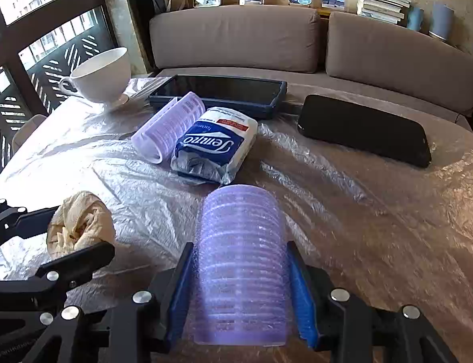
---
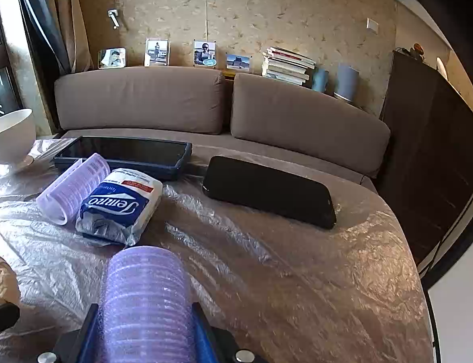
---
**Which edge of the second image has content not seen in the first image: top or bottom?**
top

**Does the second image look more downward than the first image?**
no

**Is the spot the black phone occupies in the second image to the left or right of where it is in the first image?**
left

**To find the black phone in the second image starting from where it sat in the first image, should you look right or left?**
left

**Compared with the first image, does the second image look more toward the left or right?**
right

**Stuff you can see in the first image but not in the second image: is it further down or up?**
down

